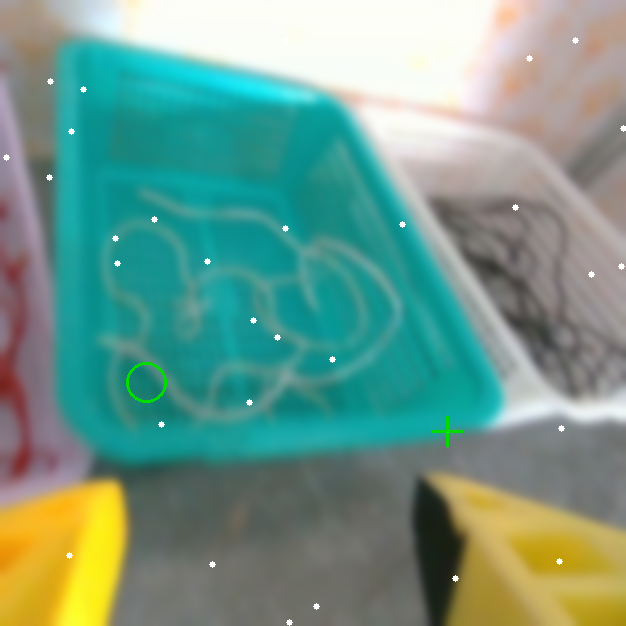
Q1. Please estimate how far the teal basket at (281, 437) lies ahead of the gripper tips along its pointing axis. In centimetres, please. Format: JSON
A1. {"estimate_cm": 12.6}

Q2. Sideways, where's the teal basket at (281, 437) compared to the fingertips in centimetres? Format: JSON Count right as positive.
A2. {"right_cm": 0.6}

